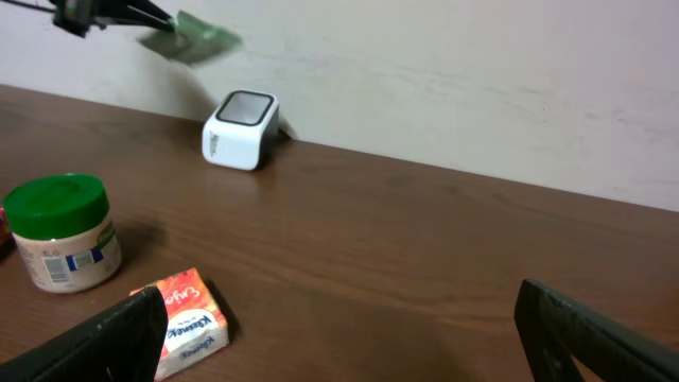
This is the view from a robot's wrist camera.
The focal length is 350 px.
From the camera's view, which side of the crinkly orange-and-white packet near [196, 335] should I push, right or left, to slide it toward the jar?
Answer: right
If this image were split down the middle into two tiles, which tile would lack the crinkly orange-and-white packet near [196, 335], right or left?
Answer: right
If this photo were flipped vertically, which side would the jar be on, left or right?
Answer: left
